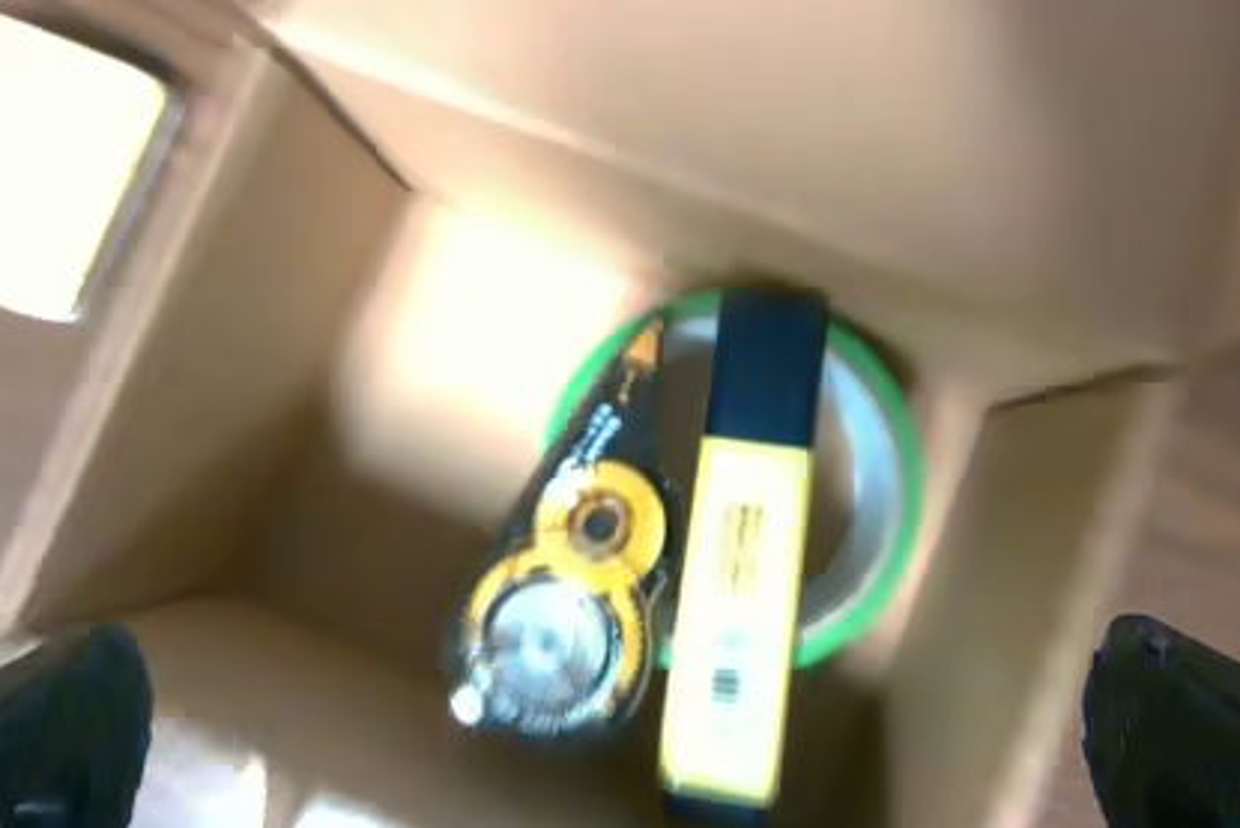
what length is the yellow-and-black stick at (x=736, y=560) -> about 115 mm
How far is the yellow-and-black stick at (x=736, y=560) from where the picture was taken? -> about 214 mm
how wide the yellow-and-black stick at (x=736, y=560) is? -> about 26 mm
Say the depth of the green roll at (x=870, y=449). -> about 229 mm
